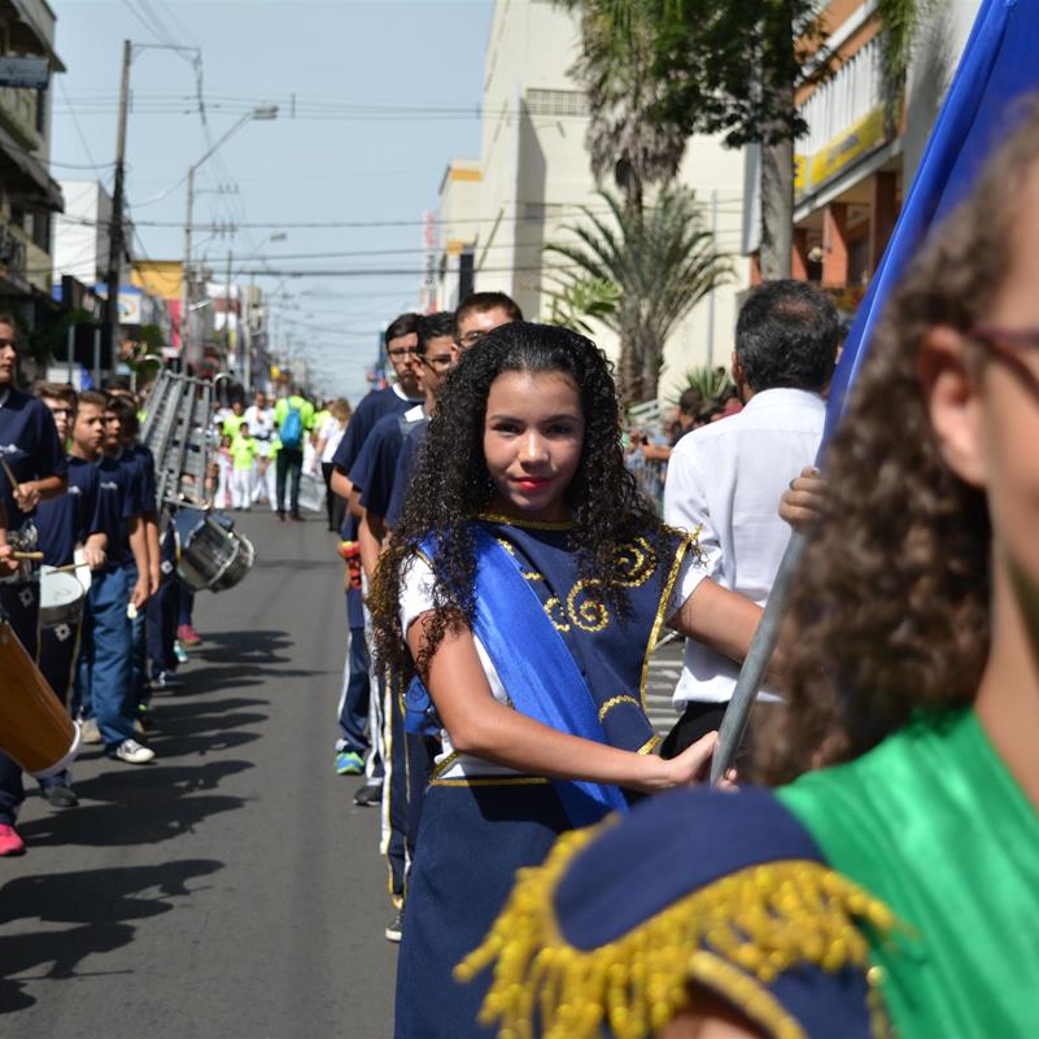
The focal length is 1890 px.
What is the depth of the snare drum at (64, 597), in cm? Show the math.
Opposite edges: (46, 565), (46, 628)
Physical size ≈ 30.9 cm
Size in pixels = 628 - 565 = 63 px
Distance from the camera = focal length · physical size / size in pixels = 1890 · 30.9 / 63 = 927.0 cm
